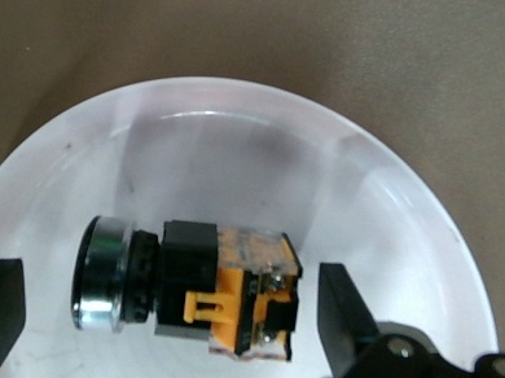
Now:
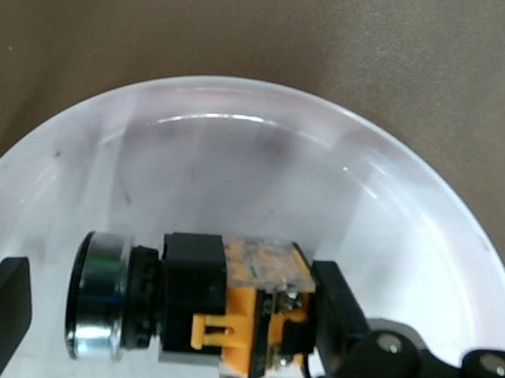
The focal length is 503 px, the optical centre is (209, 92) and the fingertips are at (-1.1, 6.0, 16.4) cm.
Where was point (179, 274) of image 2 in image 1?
[175, 256]
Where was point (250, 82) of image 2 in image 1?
[246, 83]
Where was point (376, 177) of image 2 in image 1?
[360, 175]
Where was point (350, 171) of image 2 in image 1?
[336, 169]
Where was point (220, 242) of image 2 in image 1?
[215, 230]
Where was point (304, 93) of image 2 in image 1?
[296, 96]
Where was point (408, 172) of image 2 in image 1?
[390, 172]
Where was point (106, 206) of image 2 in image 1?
[112, 193]
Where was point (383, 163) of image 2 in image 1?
[368, 163]
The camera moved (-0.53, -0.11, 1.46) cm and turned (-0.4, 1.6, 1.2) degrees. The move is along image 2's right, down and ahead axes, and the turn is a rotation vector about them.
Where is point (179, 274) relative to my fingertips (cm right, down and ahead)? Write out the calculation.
Match in image 1: (175, 256)
Lens distortion: small
Without the rotation = (175, 256) rotated by (0.4, -1.6, -1.2) degrees = (164, 253)
Shift in y = 253 − 274 = -21 px
Pixels from centre = 253 − 92 = 161 px
Depth = (focal length × move down − pixels from centre × move ahead) / shift = (503 × (-0.11) − 161 × 1.46) / (-21) = (-55.33 − 235.06) / (-21) = -290.39 / (-21) = 13.8 cm
Right of the camera = (x − centre x) × depth / focal length = (179 − 209) × 13.8 / 503 = -0.8 cm
Down from the camera = (y − centre y) × depth / focal length = (274 − 92) × 13.8 / 503 = 5.0 cm
Offset = (right, down, depth) − fingertips = (-0.8, 5.0, 13.8) − (-1.1, 6.0, 16.4) = (0.3, -1.0, -2.6) cm
Between the fingers? maybe
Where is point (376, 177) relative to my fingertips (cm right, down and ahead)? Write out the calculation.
Match in image 1: (360, 175)
Lens distortion: small
Without the rotation = (360, 175) rotated by (0.4, -1.6, -1.2) degrees = (346, 168)
Shift in x = 346 − 376 = -30 px
Pixels from centre = 346 − 209 = 137 px
Depth = (focal length × move right − pixels from centre × move ahead) / shift = (503 × (-0.53) − 137 × 1.46) / (-30) = (-266.59 − 200.02) / (-30) = -466.61 / (-30) = 15.6 cm
Right of the camera = (x − centre x) × depth / focal length = (376 − 209) × 15.6 / 503 = 5.2 cm
Down from the camera = (y − centre y) × depth / focal length = (177 − 92) × 15.6 / 503 = 2.6 cm
Offset = (right, down, depth) − fingertips = (5.2, 2.6, 15.6) − (-1.1, 6.0, 16.4) = (6.3, -3.4, -0.8) cm
Between the fingers? no
